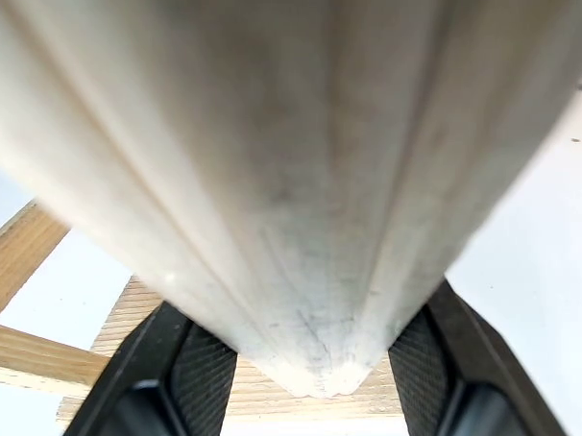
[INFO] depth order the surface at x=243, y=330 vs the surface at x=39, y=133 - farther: The surface at x=243, y=330
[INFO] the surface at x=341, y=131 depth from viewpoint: 0.037 meters
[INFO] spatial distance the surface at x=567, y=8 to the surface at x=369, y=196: 0.031 meters
